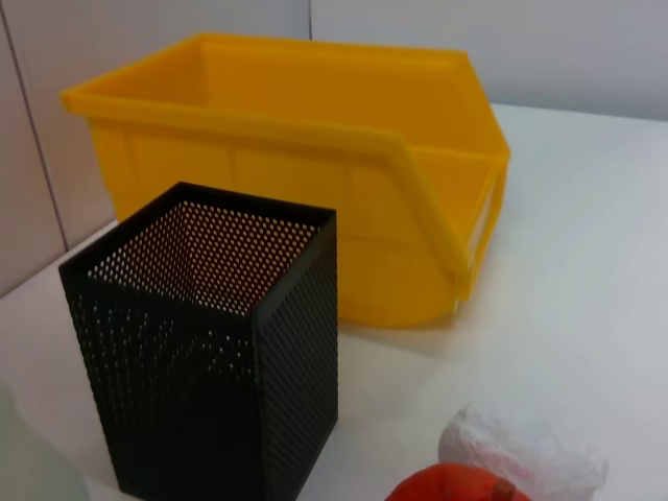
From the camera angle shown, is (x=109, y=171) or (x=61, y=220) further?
(x=61, y=220)

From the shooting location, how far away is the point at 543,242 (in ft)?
1.406

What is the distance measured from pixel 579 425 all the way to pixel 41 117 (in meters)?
0.347

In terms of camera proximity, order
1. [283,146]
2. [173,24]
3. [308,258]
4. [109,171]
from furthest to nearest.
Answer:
[173,24]
[109,171]
[283,146]
[308,258]

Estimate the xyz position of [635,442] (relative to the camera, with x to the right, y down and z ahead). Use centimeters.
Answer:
(13.6, 8.3, 28.3)

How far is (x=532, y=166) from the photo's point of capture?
0.535 metres

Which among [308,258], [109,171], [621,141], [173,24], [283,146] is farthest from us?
[621,141]

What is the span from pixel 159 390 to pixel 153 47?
33.3 centimetres

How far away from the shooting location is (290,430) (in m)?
0.238

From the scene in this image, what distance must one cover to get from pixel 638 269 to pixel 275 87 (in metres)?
0.260

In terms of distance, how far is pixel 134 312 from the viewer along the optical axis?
0.670 ft

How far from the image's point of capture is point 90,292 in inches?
8.19

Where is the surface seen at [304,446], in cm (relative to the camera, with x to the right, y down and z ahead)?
(-0.9, 7.8, 25.8)

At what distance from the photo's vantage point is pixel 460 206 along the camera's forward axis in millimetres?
394

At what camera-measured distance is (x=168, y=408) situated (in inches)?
8.88

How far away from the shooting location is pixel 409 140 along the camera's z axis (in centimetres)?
41.3

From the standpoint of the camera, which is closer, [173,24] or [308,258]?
[308,258]

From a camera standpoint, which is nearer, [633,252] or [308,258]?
[308,258]

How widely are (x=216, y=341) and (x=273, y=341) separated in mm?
19

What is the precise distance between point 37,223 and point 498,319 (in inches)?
11.42

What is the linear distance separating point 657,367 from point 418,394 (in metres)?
0.122

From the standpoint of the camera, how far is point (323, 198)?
31.4 centimetres

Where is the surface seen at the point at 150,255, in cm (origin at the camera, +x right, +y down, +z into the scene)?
(-7.0, 0.1, 25.3)
